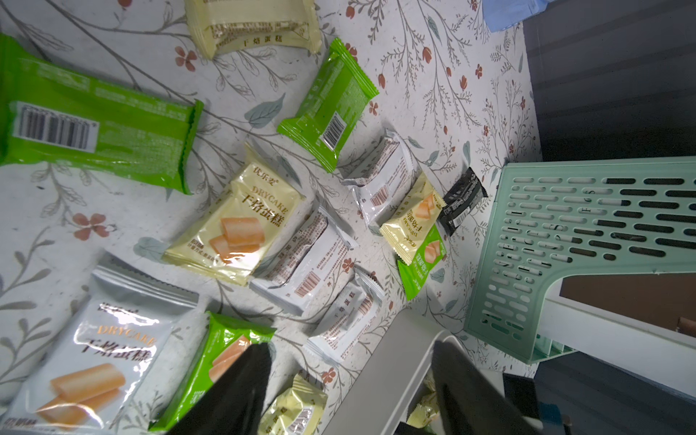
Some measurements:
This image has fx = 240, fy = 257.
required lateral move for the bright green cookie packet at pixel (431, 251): right
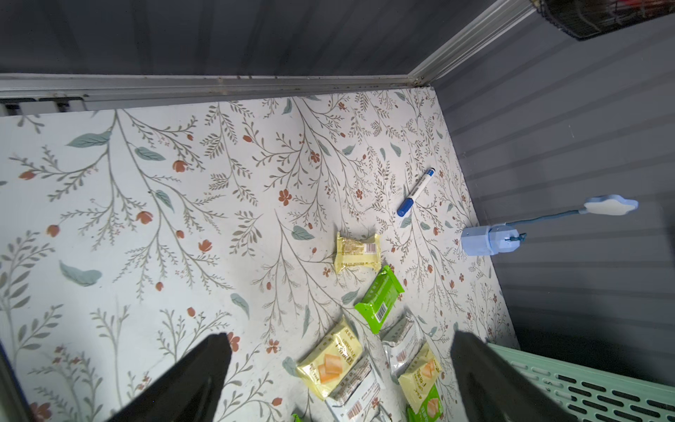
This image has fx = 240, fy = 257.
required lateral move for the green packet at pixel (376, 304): right
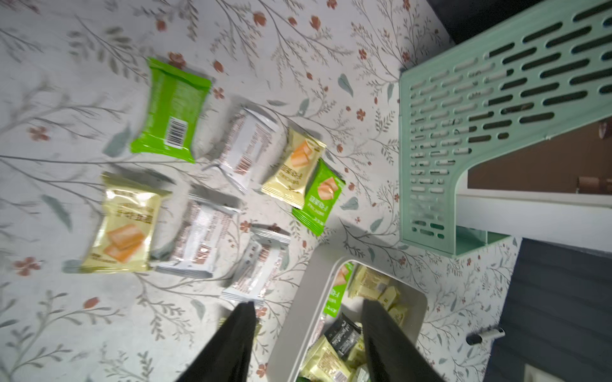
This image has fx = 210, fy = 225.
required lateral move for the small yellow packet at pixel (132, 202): left
